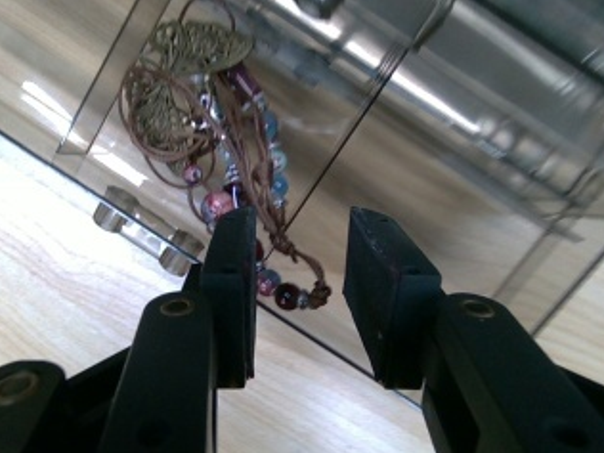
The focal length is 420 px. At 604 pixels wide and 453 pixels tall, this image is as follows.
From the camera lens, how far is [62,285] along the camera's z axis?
175mm

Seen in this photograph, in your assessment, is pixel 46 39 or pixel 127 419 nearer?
pixel 127 419

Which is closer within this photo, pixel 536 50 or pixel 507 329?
pixel 507 329

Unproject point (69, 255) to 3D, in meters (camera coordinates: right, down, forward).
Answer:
(-0.101, 0.013, 0.173)

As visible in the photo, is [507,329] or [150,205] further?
[150,205]

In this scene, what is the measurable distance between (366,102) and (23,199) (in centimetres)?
15.1

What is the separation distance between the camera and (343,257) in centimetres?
17.7

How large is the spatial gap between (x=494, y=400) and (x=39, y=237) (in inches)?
7.21

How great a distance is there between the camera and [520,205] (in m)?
0.18

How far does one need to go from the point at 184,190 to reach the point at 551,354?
0.556 feet

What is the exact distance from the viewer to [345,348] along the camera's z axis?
18.1 cm

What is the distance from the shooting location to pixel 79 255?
0.569 feet

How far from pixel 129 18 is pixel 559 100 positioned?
17.5 cm

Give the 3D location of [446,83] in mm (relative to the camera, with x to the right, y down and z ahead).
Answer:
(57, -57, 169)

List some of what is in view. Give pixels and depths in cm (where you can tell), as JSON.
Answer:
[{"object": "brass butterfly pendant", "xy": [184, 79]}, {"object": "box", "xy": [448, 132], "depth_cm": 17.2}]

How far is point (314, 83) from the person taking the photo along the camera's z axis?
0.17 meters

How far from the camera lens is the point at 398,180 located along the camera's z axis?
0.570 feet

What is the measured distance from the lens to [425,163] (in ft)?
0.57
